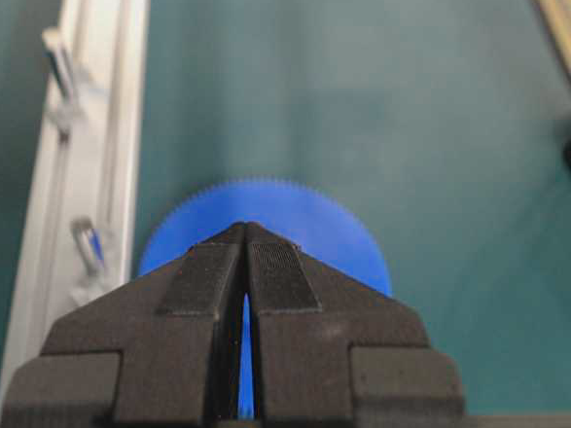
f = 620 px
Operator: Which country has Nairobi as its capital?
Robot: Nairobi is the capital of Kenya.
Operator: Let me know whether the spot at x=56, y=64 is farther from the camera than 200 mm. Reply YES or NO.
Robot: YES.
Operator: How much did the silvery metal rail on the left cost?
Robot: The photo can't show what the metal rail cost, so I can't tell.
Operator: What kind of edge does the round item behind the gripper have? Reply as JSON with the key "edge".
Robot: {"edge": "toothed"}
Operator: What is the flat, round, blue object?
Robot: A blue gear
